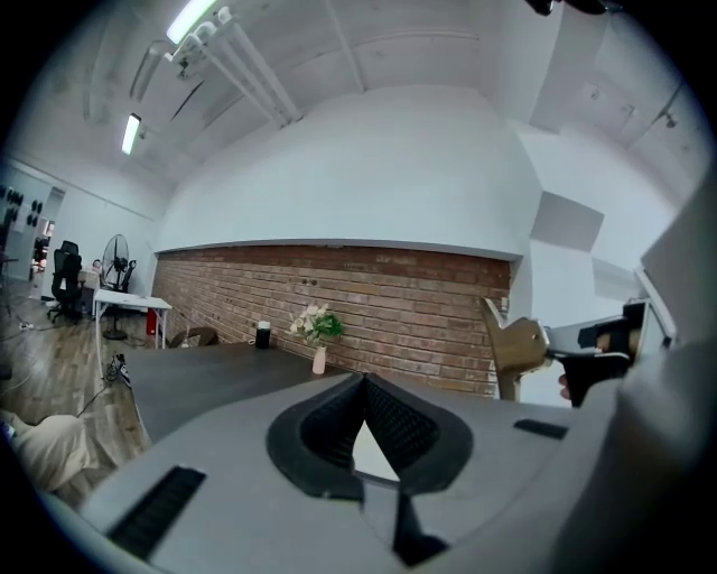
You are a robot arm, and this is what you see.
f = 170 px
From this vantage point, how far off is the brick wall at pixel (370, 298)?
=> 884 millimeters
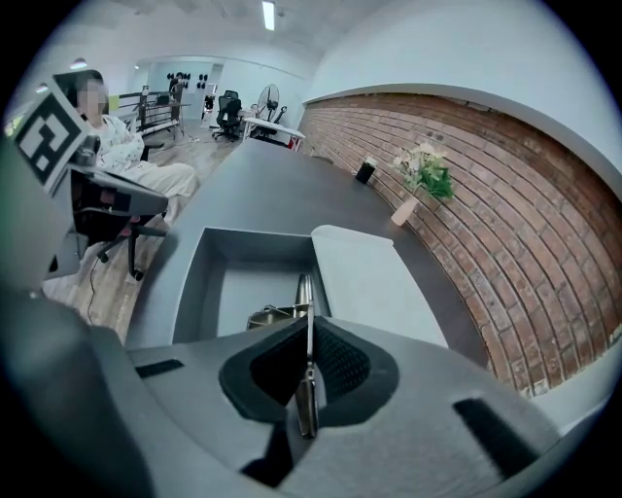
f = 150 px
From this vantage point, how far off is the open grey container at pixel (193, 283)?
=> 111 millimeters
